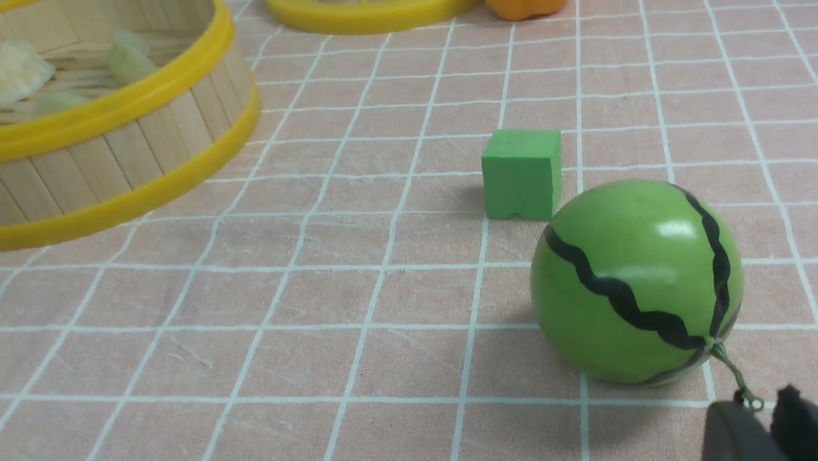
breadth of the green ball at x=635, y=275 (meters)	0.076
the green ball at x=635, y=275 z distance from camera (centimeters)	22.8
